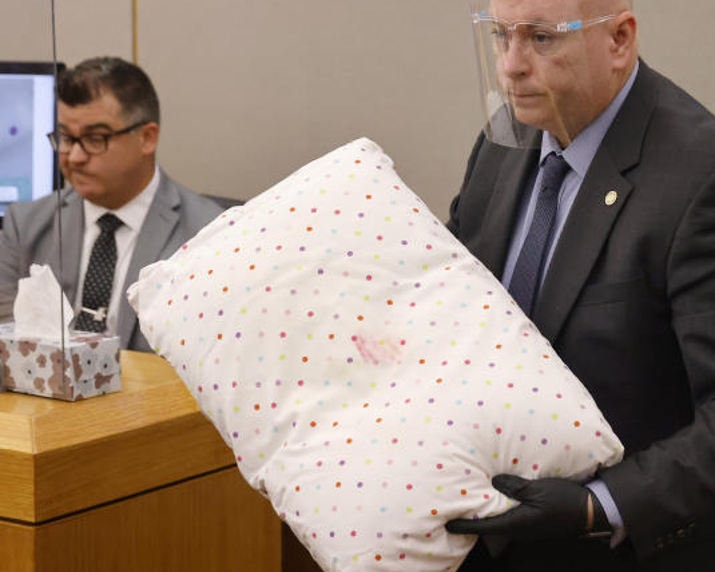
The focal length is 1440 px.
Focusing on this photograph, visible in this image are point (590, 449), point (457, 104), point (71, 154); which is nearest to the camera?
point (590, 449)

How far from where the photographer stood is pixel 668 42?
2.93 metres

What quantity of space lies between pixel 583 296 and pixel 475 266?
0.40 feet

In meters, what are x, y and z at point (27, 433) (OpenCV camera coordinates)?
(-0.41, 0.19, 1.82)

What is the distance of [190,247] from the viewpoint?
1653 millimetres

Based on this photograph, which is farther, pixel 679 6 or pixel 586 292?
pixel 679 6

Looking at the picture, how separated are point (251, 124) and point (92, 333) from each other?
59.6 inches

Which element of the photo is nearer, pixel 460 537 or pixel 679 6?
pixel 460 537

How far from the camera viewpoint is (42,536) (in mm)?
1802

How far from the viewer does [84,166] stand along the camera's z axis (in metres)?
2.77

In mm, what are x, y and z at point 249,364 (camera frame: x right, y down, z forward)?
(-113, 82, 1506)

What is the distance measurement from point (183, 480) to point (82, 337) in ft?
0.80

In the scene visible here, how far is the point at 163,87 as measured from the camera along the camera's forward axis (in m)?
3.55

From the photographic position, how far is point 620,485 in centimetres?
141

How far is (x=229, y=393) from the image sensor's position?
1.51 metres

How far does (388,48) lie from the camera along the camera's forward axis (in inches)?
129

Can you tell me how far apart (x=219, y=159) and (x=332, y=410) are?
83.1 inches

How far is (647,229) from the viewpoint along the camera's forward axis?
146 centimetres

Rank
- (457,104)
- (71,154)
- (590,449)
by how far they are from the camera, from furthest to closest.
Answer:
(457,104) > (71,154) > (590,449)

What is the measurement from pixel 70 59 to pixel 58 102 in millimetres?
1357

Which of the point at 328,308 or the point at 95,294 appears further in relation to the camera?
the point at 95,294

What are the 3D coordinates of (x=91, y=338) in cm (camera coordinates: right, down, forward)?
(-37, 7, 199)

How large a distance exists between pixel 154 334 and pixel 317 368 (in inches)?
8.5
